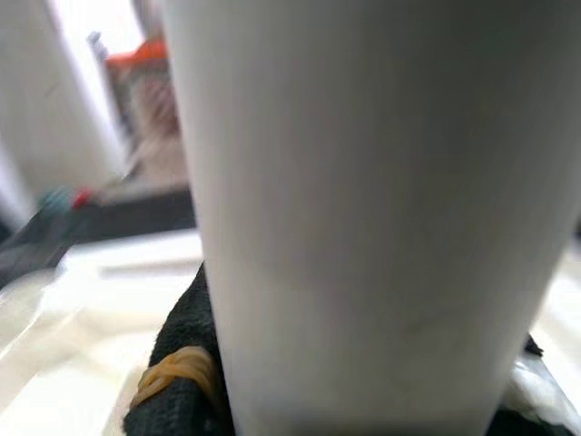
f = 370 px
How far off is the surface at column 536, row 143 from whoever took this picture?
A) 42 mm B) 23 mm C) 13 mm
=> A) 42 mm
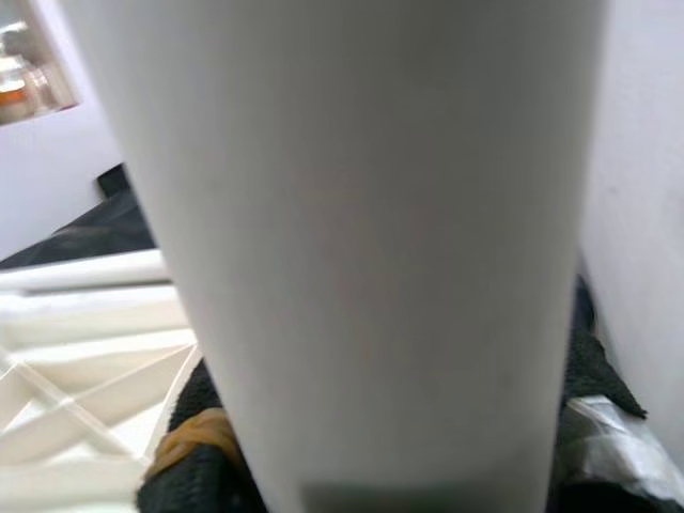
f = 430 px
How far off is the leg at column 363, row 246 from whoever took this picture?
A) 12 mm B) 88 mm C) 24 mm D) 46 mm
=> D) 46 mm
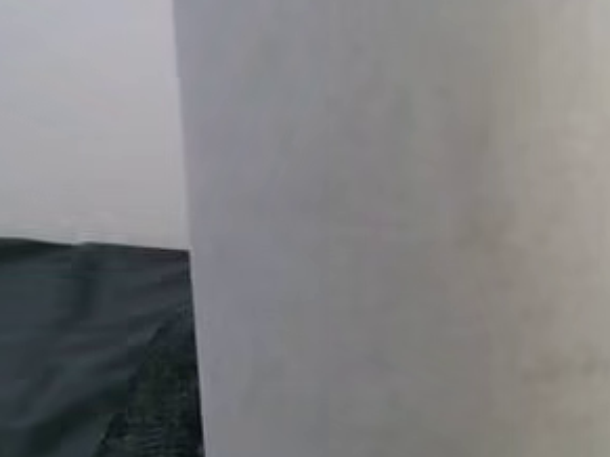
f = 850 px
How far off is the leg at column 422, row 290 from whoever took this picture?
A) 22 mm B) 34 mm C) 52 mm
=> C) 52 mm
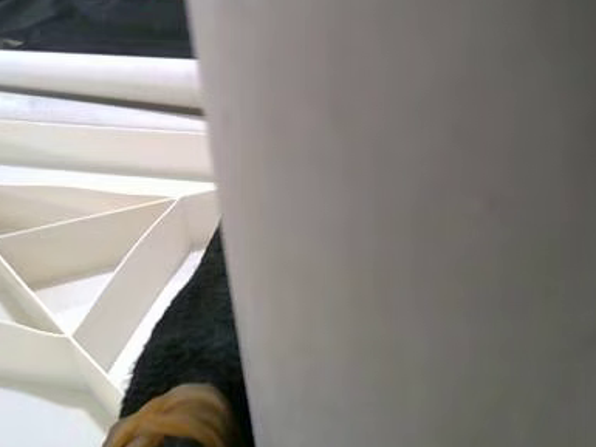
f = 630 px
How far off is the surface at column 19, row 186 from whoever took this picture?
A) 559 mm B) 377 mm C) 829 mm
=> B) 377 mm
